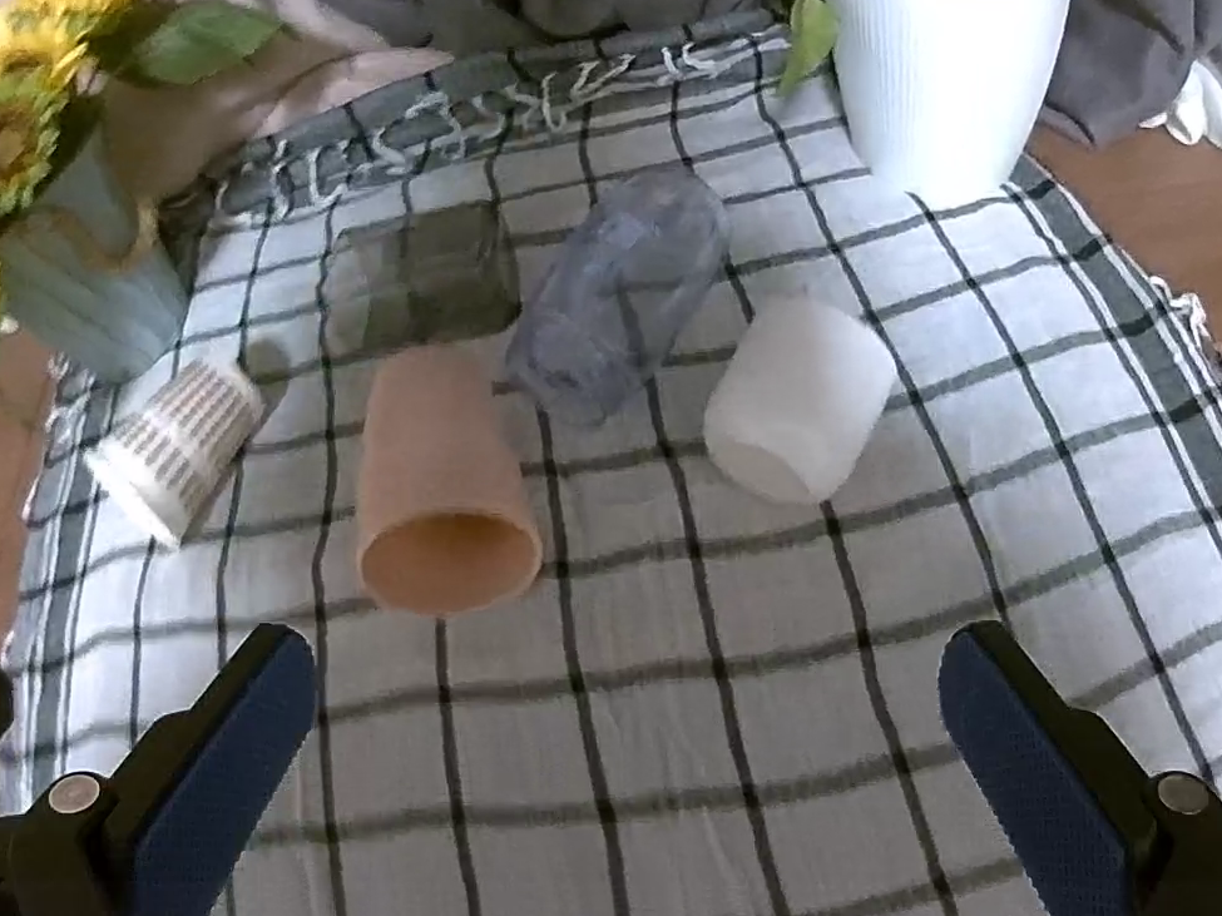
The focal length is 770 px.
If the robot kept only the left half of the image, would the white cup at (800, 399) still be visible? No.
To slide the white plant pot at (945, 59) away from the centre of the photo, which side of it should you push on, left or right? Left.
